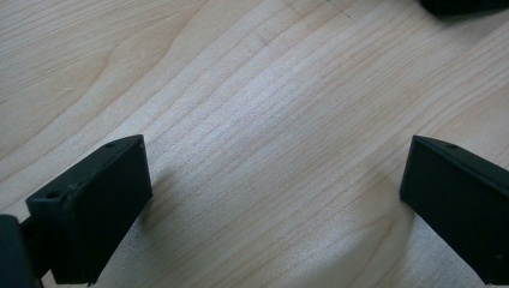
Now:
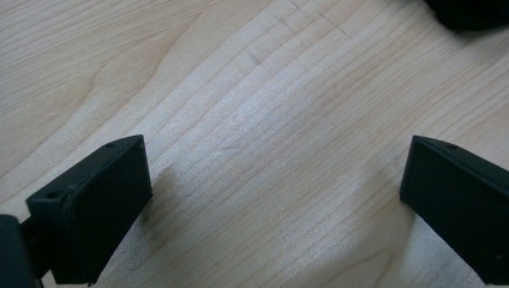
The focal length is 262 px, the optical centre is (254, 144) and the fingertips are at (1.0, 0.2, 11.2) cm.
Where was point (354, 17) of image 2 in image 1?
[359, 2]
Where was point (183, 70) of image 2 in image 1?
[194, 49]
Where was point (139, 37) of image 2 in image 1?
[152, 19]
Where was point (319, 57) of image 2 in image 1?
[325, 39]
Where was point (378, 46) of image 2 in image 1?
[382, 29]
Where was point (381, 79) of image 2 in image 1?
[384, 60]
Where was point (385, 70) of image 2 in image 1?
[389, 52]
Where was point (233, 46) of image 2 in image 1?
[242, 27]
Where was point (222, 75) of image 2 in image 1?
[232, 54]
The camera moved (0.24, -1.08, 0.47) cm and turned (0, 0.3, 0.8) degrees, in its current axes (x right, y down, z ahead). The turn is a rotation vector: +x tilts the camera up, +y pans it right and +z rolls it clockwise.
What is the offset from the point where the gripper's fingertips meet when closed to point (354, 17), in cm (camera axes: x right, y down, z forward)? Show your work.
In image 1: (359, 2)
Lens distortion: small
Corrected for the turn = (359, 2) rotated by (0, -0.3, -0.8) degrees = (355, 1)
Parallax in y = 1 - 17 = -16 px
Pixels from centre = 1 - 144 = -143 px
Depth = (focal length × move down - pixels from centre × move ahead) / parallax = (262 × (-1.08) - (-143) × 0.47) / (-16) = (-282.96 - (-67.21)) / (-16) = -215.75 / (-16) = 13.5 cm
Right of the camera = (x - centre x) × depth / focal length = (354 - 254) × 13.5 / 262 = 5.2 cm
Down from the camera = (y - centre y) × depth / focal length = (17 - 144) × 13.5 / 262 = -6.5 cm
From the fingertips = (right, down, depth) - fingertips = (5.2, -6.5, 13.5) - (1.0, 0.2, 11.2) = (4.2, -6.7, 2.3) cm
Is that point where the fingertips would close? no
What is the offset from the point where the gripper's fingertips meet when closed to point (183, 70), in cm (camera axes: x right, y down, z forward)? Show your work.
In image 1: (194, 49)
Lens distortion: small
Corrected for the turn = (194, 49) rotated by (0, -0.3, -0.8) degrees = (191, 50)
Parallax in y = 50 - 70 = -20 px
Pixels from centre = 50 - 144 = -94 px
Depth = (focal length × move down - pixels from centre × move ahead) / parallax = (262 × (-1.08) - (-94) × 0.47) / (-20) = (-282.96 - (-44.18)) / (-20) = -238.78 / (-20) = 11.9 cm
Right of the camera = (x - centre x) × depth / focal length = (183 - 254) × 11.9 / 262 = -3.2 cm
Down from the camera = (y - centre y) × depth / focal length = (70 - 144) × 11.9 / 262 = -3.4 cm
From the fingertips = (right, down, depth) - fingertips = (-3.2, -3.4, 11.9) - (1.0, 0.2, 11.2) = (-4.2, -3.6, 0.7) cm
Is that point where the fingertips would close? no
